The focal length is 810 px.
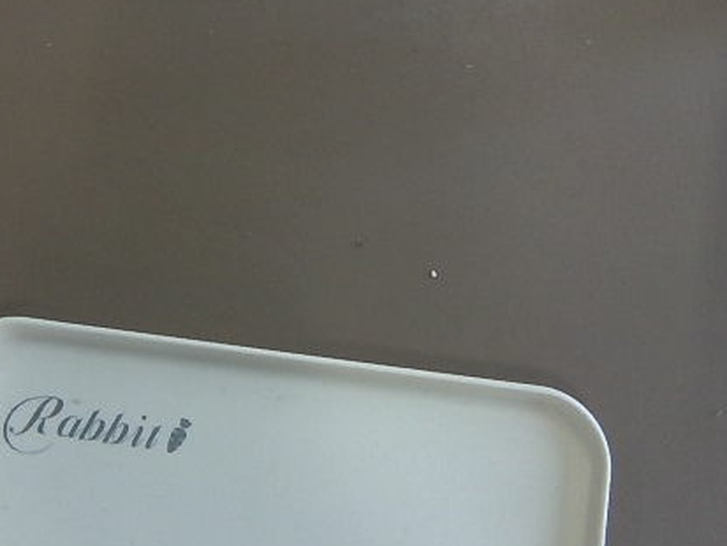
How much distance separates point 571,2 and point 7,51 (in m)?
0.280

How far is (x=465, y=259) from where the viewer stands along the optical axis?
39.3cm

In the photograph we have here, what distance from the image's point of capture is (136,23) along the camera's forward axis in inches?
15.42

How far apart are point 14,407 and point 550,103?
294 mm

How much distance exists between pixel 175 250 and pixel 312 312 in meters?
0.072

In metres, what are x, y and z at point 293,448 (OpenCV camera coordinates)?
(-0.033, 0.081, 0.381)

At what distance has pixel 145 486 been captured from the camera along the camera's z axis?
37.7cm

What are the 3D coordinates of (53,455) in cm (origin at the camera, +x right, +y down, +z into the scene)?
(-14.5, 8.5, 37.5)

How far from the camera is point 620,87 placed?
40.2 cm

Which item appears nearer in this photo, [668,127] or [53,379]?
[53,379]

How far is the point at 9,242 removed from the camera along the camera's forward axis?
1.254 ft

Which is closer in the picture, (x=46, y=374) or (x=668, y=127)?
(x=46, y=374)

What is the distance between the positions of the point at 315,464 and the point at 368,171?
140 millimetres

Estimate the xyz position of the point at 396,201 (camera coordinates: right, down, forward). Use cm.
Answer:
(1.6, -3.4, 39.3)

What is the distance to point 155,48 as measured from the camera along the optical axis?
392 mm

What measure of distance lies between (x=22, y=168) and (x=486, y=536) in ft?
0.919

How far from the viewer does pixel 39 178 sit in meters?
0.385

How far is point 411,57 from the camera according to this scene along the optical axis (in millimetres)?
398

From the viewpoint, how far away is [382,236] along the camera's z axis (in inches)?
15.41

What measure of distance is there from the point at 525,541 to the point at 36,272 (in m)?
0.261
